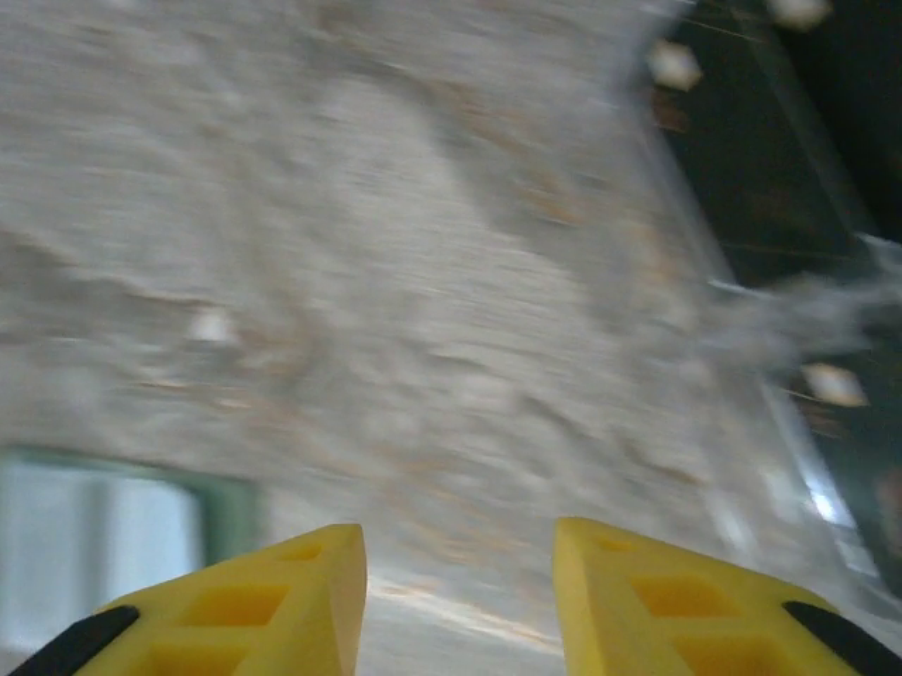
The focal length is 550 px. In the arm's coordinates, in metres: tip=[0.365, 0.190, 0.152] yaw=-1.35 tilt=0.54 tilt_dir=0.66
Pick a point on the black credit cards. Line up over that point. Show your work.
Black credit cards: at (768, 126)
Spot straight below the gripper: (539, 439)
Gap right in the picture ~ 0.073 m
Gap up in the picture ~ 0.096 m
Picture right, in the arm's axes = (cos(yaw), sin(yaw)) = (cos(-1.35), sin(-1.35)) = (0.219, -0.976)
Picture up, in the arm's axes = (-sin(yaw), cos(yaw)) = (0.976, 0.219)
Move = gap right * picture right + gap up * picture up = 0.073 * (0.219, -0.976) + 0.096 * (0.976, 0.219) = (0.110, -0.050) m
New position = tip + move = (0.365, 0.190) + (0.110, -0.050) = (0.475, 0.140) m
Distance to move = sqrt(0.110**2 + (-0.050)**2) = 0.121 m
Lined up before the move (within 0.02 m)? 0.121 >= 0.02, so no
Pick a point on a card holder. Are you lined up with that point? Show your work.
Card holder: at (126, 535)
Spot straight below the gripper: (539, 439)
Gap right in the picture ~ -0.199 m
Gap up in the picture ~ -0.048 m
Picture right, in the arm's axes = (cos(yaw), sin(yaw)) = (cos(-1.35), sin(-1.35)) = (0.219, -0.976)
Picture up, in the arm's axes = (-sin(yaw), cos(yaw)) = (0.976, 0.219)
Move = gap right * picture right + gap up * picture up = -0.199 * (0.219, -0.976) + (-0.048) * (0.976, 0.219) = (-0.090, 0.184) m
New position = tip + move = (0.365, 0.190) + (-0.090, 0.184) = (0.275, 0.374) m
Distance to move = sqrt((-0.090)**2 + 0.184**2) = 0.205 m
Lined up (within 0.02 m)? 0.205 >= 0.02, so no
